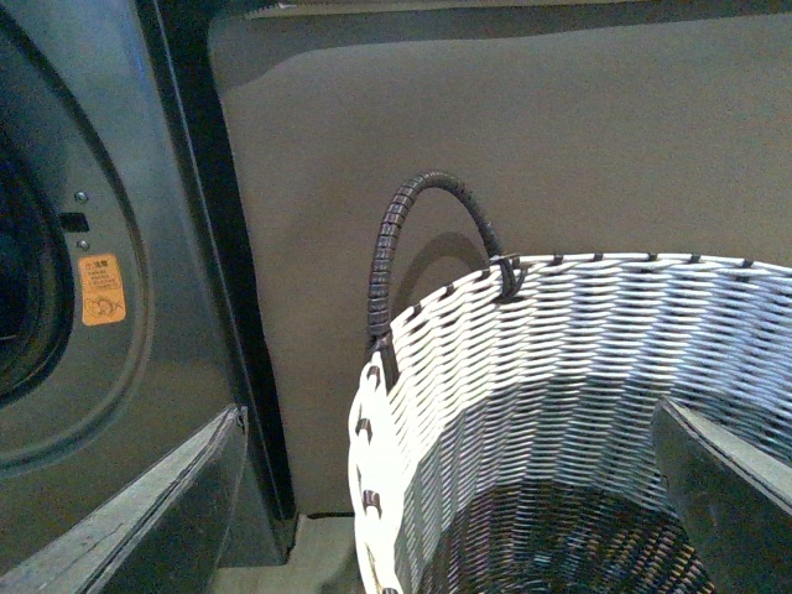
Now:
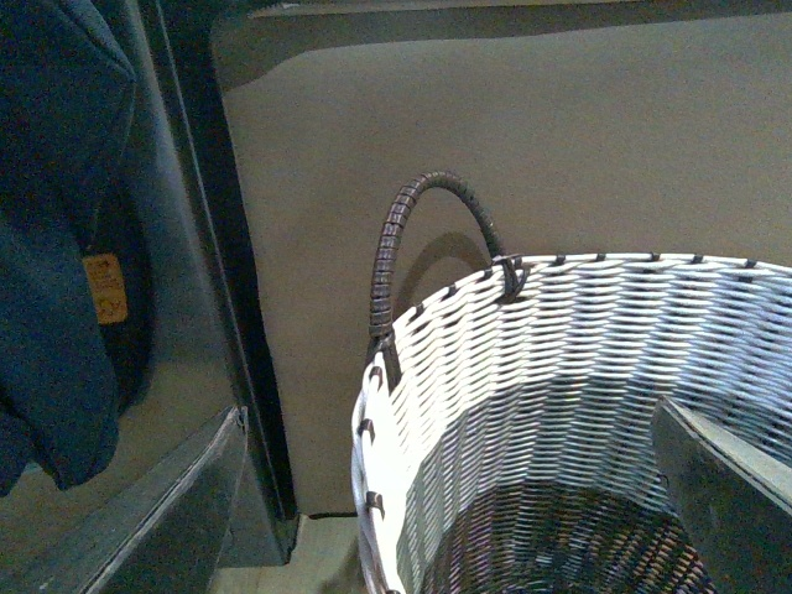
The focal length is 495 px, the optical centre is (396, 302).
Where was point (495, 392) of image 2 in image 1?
[493, 392]
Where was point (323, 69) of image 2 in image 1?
[321, 70]
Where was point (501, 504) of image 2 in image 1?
[500, 503]
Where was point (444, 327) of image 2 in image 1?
[442, 326]
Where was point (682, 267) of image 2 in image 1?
[679, 267]
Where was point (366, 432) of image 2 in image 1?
[364, 431]
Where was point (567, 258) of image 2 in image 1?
[564, 257]
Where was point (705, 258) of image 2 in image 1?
[703, 257]
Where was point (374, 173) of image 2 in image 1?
[372, 174]
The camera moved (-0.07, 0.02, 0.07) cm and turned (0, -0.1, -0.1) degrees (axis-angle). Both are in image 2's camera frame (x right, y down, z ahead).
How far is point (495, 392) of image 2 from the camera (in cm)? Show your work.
Same point in image 1: (493, 392)
Lens distortion: small
Without the rotation = (493, 392) rotated by (0, 0.1, 0.1) degrees = (494, 392)
Disparity in x = 494 - 495 = -1 px, too small to triangulate
Depth by eye ≈ 42.2 cm
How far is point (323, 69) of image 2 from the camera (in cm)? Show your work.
Same point in image 1: (321, 70)
Lens distortion: small
Without the rotation = (321, 70) rotated by (0, 0.1, 0.1) degrees = (322, 70)
Disparity in x = 322 - 323 = -1 px, too small to triangulate
Depth by eye ≈ 33.3 cm
